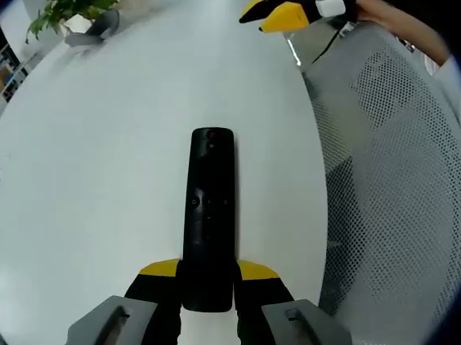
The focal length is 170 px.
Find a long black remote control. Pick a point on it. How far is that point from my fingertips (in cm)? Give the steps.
Where the fingertips would meet: at (207, 240), depth: about 12.4 cm
Long black remote control: at (208, 263), depth: about 10.4 cm
Forward = object depth - fingertip depth = 10.4 - 12.4 = -2.0 cm
Right of the fingertips: about 0.1 cm
Down from the fingertips: about 0.9 cm
Total distance = sqrt(forward^2 + right^2 + down^2) = sqrt((-2.0)^2 + 0.1^2 + 0.9^2) = 2.2 cm
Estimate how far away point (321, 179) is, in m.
0.147
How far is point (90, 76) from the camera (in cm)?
22.8
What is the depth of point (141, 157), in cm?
16.1
